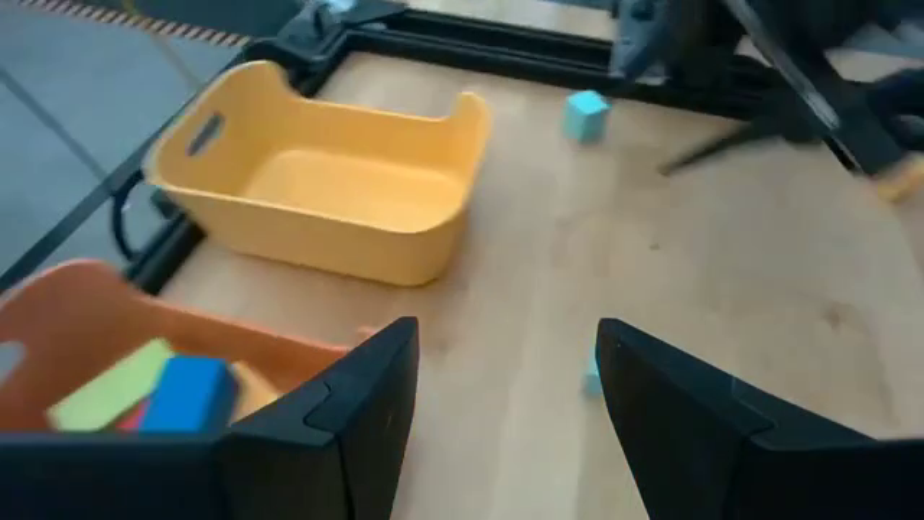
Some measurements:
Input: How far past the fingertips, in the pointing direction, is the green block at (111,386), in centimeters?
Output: It's 11.6 centimeters.
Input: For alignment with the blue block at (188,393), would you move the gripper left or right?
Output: Easy: left.
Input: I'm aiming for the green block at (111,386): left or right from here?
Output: Left, I think.
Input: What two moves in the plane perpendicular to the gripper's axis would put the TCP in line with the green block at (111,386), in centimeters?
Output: Shift 20.3 centimeters left and 9.2 centimeters down.
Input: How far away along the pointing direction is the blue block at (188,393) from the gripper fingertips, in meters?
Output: 0.090 meters or so.
